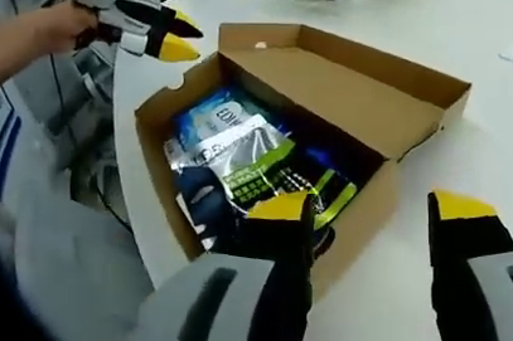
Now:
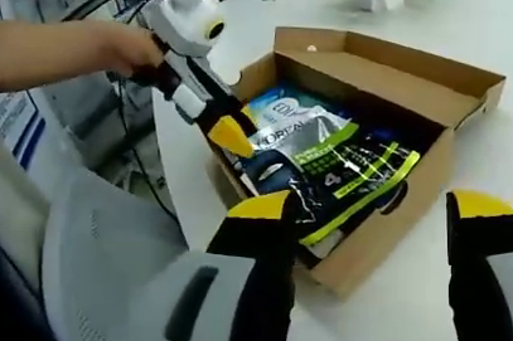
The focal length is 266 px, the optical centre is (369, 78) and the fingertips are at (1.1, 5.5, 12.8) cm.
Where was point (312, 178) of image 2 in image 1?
[241, 207]
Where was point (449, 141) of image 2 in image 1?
[392, 173]
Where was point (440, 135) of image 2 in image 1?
[380, 168]
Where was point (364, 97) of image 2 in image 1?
[302, 112]
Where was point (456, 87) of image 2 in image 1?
[416, 93]
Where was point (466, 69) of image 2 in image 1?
[429, 74]
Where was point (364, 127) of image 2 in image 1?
[300, 146]
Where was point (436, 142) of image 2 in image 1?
[375, 176]
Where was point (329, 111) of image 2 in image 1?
[269, 122]
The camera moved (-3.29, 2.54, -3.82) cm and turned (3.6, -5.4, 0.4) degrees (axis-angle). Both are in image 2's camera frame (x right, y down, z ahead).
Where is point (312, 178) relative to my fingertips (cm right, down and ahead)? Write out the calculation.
In image 1: (241, 207)
Lens distortion: too large to triangulate
Estimated depth ≈ 20.7 cm
Right of the camera ≈ -4.7 cm
Down from the camera ≈ 8.4 cm
From the fingertips = (right, down, depth) − fingertips = (-4.7, 8.4, 20.7) − (1.1, 5.5, 12.8) = (-5.8, 2.9, 7.9) cm
Between the fingers? no
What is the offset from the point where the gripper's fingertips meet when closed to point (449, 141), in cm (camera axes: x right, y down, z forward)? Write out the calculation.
In image 1: (392, 173)
Lens distortion: small
Without the rotation = (392, 173) rotated by (-3.6, 5.4, -0.4) degrees = (419, 193)
Parallax in y = 193 − 141 = 52 px
Pixels from centre = 193 − 78 = 115 px
Depth = (focal length × move down − pixels from centre × move ahead) / parallax = (266 × 2.54 − 115 × (-3.82)) / 52 = (675.64 − (-439.3)) / 52 = 1114.94 / 52 = 21.4 cm
Right of the camera ≈ 6.8 cm
Down from the camera ≈ 5.4 cm
From the fingertips = (right, down, depth) − fingertips = (6.8, 5.4, 21.4) − (1.1, 5.5, 12.8) = (5.7, -0.1, 8.6) cm
Between the fingers? no
